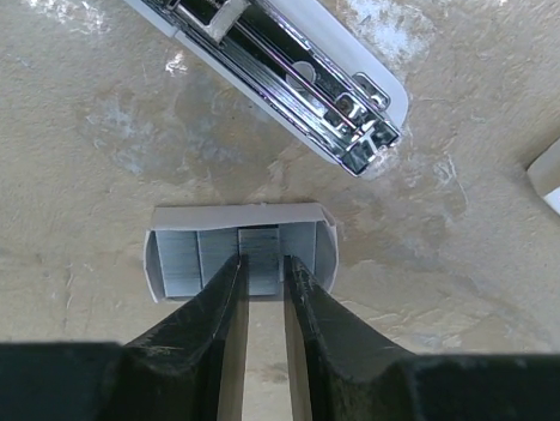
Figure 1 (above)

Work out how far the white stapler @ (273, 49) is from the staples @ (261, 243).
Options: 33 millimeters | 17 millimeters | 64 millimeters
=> 64 millimeters
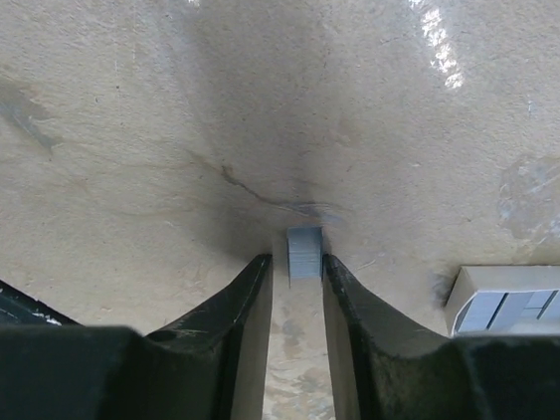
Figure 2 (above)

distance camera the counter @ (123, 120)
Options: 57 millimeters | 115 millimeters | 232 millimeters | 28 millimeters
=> 115 millimeters
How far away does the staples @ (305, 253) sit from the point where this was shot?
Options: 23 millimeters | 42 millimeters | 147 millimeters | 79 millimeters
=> 147 millimeters
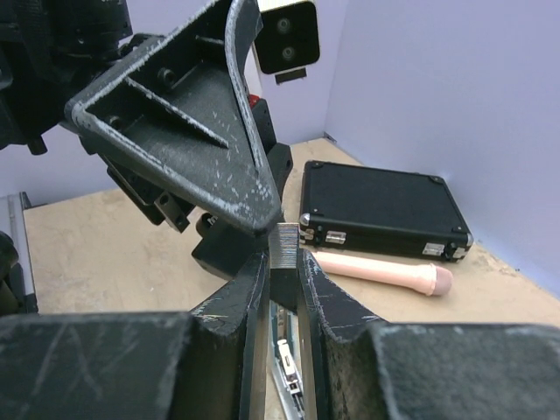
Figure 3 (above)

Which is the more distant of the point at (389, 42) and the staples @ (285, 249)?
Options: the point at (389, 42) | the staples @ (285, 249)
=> the point at (389, 42)
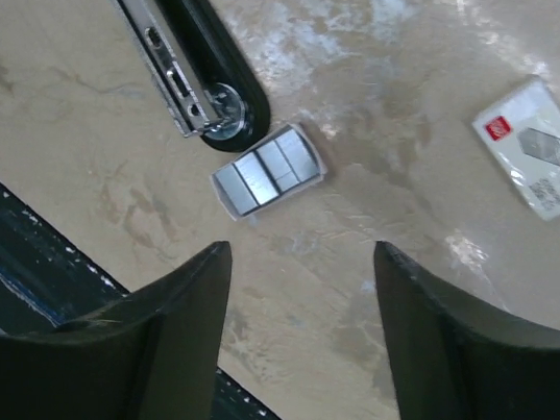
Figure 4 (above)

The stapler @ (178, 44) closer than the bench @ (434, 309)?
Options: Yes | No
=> No
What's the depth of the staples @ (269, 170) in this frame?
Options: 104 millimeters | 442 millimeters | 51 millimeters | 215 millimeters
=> 215 millimeters
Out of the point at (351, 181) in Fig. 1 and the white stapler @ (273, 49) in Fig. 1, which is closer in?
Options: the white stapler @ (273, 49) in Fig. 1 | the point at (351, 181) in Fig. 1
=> the white stapler @ (273, 49) in Fig. 1
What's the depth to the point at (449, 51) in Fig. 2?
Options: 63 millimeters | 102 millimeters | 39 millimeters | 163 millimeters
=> 102 millimeters
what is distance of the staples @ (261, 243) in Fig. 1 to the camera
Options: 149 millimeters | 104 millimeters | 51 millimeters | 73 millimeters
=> 149 millimeters
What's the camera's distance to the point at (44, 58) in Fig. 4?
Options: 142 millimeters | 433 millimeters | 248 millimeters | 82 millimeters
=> 248 millimeters
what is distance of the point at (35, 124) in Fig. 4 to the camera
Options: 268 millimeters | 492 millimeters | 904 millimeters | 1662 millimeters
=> 268 millimeters
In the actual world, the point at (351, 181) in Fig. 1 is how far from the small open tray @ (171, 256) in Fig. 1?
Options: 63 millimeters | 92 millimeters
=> 63 millimeters
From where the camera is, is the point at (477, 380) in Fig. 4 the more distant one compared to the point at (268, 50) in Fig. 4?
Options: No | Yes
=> No
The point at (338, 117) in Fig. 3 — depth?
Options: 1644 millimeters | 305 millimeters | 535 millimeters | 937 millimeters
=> 937 millimeters
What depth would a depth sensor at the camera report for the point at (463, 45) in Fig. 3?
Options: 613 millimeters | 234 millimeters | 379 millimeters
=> 613 millimeters
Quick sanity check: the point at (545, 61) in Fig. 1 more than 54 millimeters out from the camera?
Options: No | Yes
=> Yes
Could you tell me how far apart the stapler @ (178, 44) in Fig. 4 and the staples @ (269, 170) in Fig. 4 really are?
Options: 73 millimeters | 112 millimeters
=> 73 millimeters
